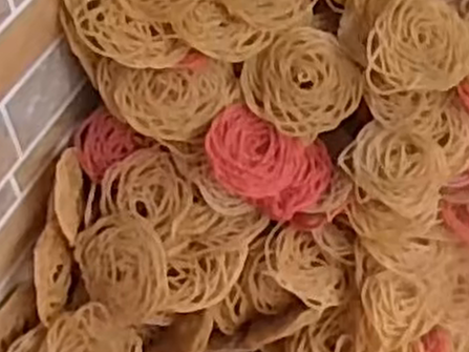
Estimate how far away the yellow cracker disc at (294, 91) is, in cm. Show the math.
Edges: (251, 111), (341, 47)
Actual size ~ 6.6 cm
Size in the image = sqrt((341 - 251)**2 + (111 - 47)**2) = 110 px
Focal length ~ 810 px
Distance from the camera = focal length * actual size / size in the image = 810 * 6.6 / 110 = 48.6 cm
